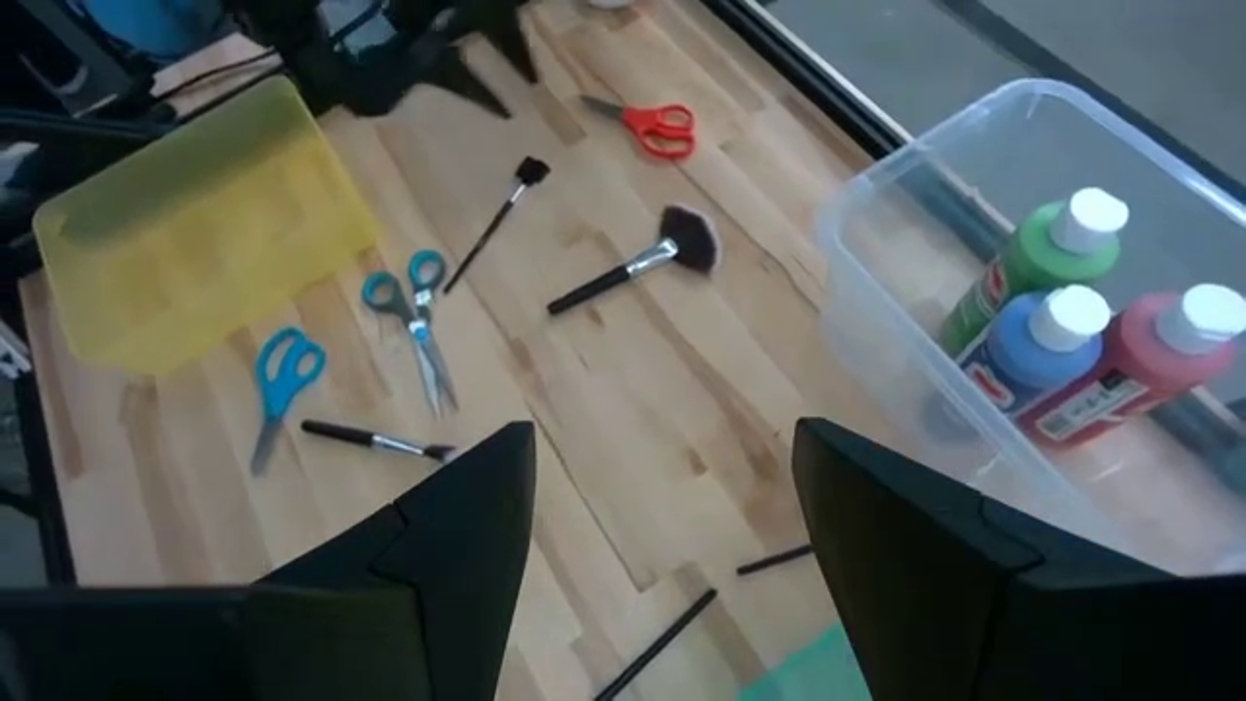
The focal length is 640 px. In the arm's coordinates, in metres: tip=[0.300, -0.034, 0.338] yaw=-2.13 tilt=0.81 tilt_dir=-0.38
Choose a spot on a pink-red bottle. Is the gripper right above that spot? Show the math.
Pink-red bottle: pixel (1171, 333)
Spot straight below the gripper: (731, 595)
Offset right in the image ≈ 0.222 m
Offset up in the image ≈ 0.106 m
Image right, in the arm's axes = (cos(yaw), sin(yaw)) = (cos(-2.13), sin(-2.13)) = (-0.531, -0.848)
Image up, in the arm's axes = (-sin(yaw), cos(yaw)) = (0.848, -0.531)
Move = offset right * image right + offset up * image up = 0.222 * (-0.531, -0.848) + 0.106 * (0.848, -0.531) = (-0.028, -0.245) m
New position = tip + move = (0.300, -0.034) + (-0.028, -0.245) = (0.272, -0.279) m
Length of the move = sqrt((-0.028)^2 + (-0.245)^2) = 0.247 m
Lined up (within 0.02 m)? 0.247 >= 0.02, so no
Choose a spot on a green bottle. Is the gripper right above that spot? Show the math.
Green bottle: pixel (1062, 252)
Spot straight below the gripper: (731, 595)
Offset right in the image ≈ 0.191 m
Offset up in the image ≈ 0.161 m
Image right, in the arm's axes = (cos(yaw), sin(yaw)) = (cos(-2.13), sin(-2.13)) = (-0.531, -0.848)
Image up, in the arm's axes = (-sin(yaw), cos(yaw)) = (0.848, -0.531)
Move = offset right * image right + offset up * image up = 0.191 * (-0.531, -0.848) + 0.161 * (0.848, -0.531) = (0.035, -0.247) m
New position = tip + move = (0.300, -0.034) + (0.035, -0.247) = (0.335, -0.281) m
Length of the move = sqrt(0.035^2 + (-0.247)^2) = 0.249 m
Lined up (within 0.02 m)? 0.249 >= 0.02, so no
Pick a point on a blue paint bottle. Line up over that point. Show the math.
Blue paint bottle: pixel (1036, 349)
Spot straight below the gripper: (731, 595)
Offset right in the image ≈ 0.163 m
Offset up in the image ≈ 0.105 m
Image right, in the arm's axes = (cos(yaw), sin(yaw)) = (cos(-2.13), sin(-2.13)) = (-0.531, -0.848)
Image up, in the arm's axes = (-sin(yaw), cos(yaw)) = (0.848, -0.531)
Move = offset right * image right + offset up * image up = 0.163 * (-0.531, -0.848) + 0.105 * (0.848, -0.531) = (0.002, -0.194) m
New position = tip + move = (0.300, -0.034) + (0.002, -0.194) = (0.302, -0.228) m
Length of the move = sqrt(0.002^2 + (-0.194)^2) = 0.194 m
Lined up to begin with (within 0.02 m)? 0.194 >= 0.02, so no
